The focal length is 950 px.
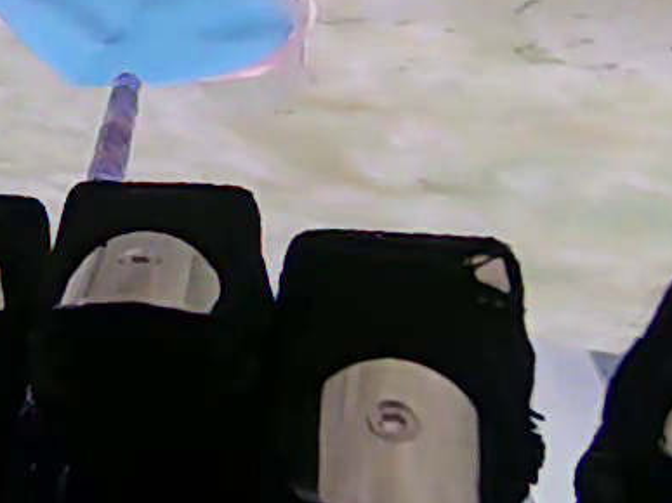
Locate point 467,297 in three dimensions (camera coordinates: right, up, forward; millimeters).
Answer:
(11, -4, 89)

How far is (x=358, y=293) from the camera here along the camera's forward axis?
87 millimetres

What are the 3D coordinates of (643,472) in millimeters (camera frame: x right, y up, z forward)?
(21, -16, 74)

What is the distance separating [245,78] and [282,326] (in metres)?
0.159

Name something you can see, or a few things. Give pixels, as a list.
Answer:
- thin glass rod (113, 124)

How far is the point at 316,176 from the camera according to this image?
28.3 centimetres

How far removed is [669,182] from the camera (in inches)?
10.38

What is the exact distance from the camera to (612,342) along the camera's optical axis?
1.263 feet

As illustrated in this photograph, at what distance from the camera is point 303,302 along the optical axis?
8.7 cm

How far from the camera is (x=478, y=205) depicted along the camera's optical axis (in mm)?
288

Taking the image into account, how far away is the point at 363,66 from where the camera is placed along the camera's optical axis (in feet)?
0.744

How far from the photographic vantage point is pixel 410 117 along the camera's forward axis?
0.804ft
